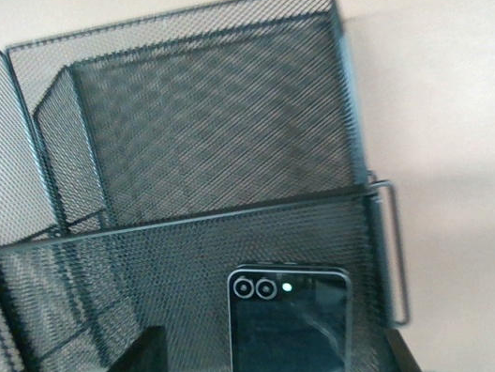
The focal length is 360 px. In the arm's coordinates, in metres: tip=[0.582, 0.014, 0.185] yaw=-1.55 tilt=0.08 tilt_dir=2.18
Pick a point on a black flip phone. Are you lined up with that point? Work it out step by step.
Black flip phone: at (290, 331)
Where the gripper would land: (286, 294)
Gap right in the image ~ 0.002 m
Gap up in the image ~ -0.023 m
Image right, in the arm's axes = (cos(yaw), sin(yaw)) = (cos(-1.55), sin(-1.55)) = (0.021, -1.000)
Image up, in the arm's axes = (-sin(yaw), cos(yaw)) = (1.000, 0.021)
Move = gap right * image right + gap up * image up = 0.002 * (0.021, -1.000) + (-0.023) * (1.000, 0.021) = (-0.023, -0.002) m
Goal = tip + move = (0.582, 0.014) + (-0.023, -0.002) = (0.559, 0.012) m
Length of the move = sqrt((-0.023)**2 + (-0.002)**2) = 0.023 m
Lined up (within 0.02 m)? 0.023 >= 0.02, so no
